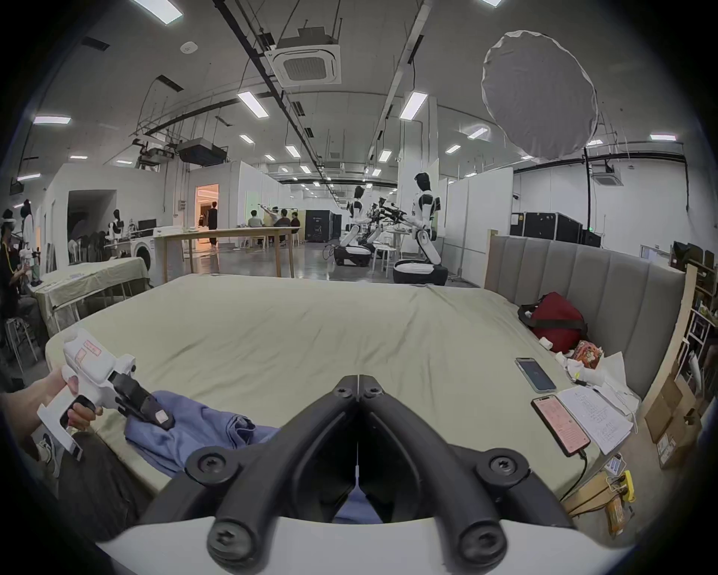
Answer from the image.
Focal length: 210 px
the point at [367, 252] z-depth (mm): 3947
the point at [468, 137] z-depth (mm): 5706
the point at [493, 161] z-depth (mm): 6518
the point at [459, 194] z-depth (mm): 3230
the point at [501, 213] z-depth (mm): 2274
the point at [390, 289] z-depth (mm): 1088
